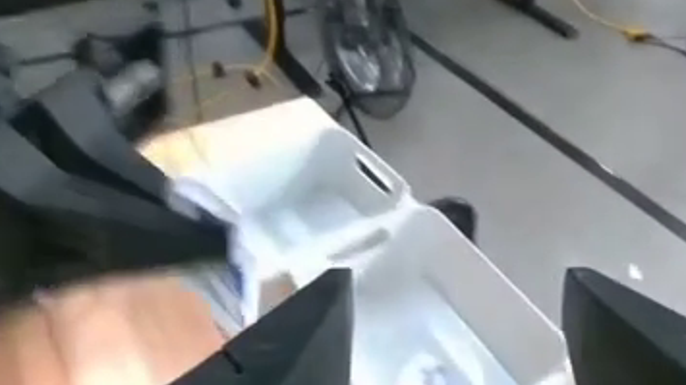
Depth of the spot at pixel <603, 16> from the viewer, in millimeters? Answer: Estimated at 3156 mm.
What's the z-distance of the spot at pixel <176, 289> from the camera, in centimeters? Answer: Somewhere near 57 cm.
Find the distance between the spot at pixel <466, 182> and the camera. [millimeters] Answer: Depth: 2069 mm.
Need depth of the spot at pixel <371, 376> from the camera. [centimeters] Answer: 49 cm or so.
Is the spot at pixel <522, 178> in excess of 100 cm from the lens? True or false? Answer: true
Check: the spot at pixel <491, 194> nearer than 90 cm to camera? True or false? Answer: false
